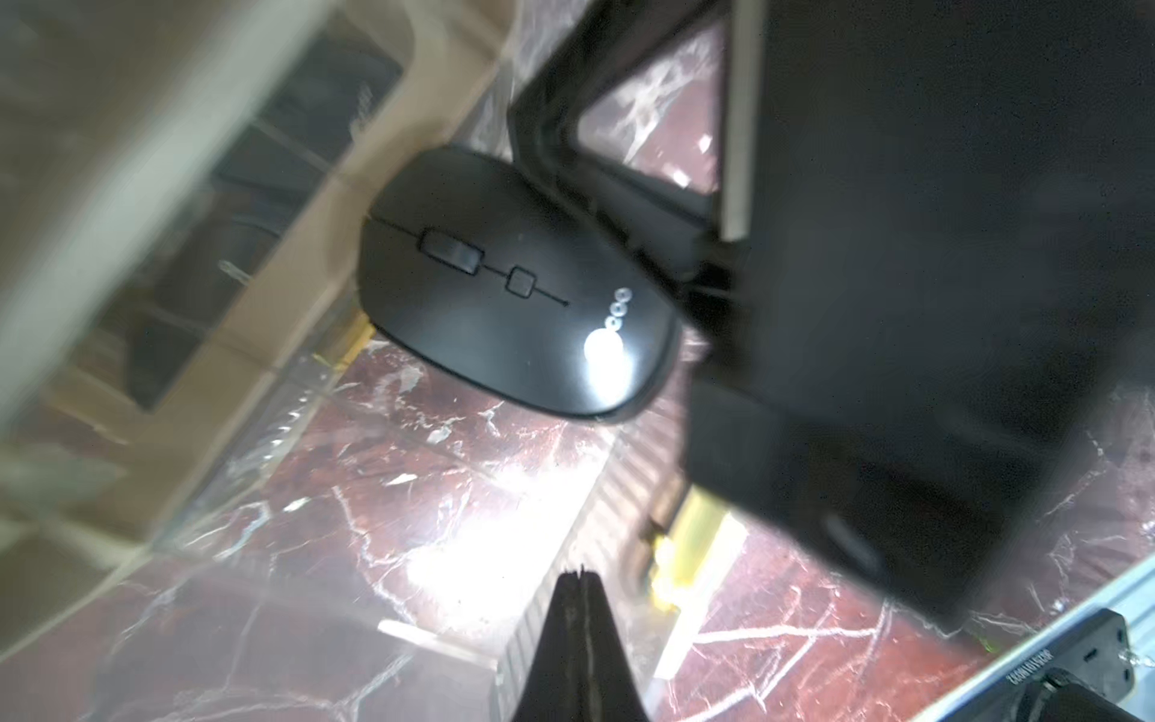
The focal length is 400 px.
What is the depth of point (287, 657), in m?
0.204
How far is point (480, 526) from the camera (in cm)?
22.2
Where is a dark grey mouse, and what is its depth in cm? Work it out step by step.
Location: (499, 287)
Edge pixels: (373, 205), (663, 380)
Size in the image = √((663 − 373)² + (380 − 205)²) = 339 px
Actual size ≈ 8.8 cm
Distance = focal length × actual size / size in the image = 400 × 8.8 / 339 = 10.4 cm
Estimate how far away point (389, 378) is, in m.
0.207
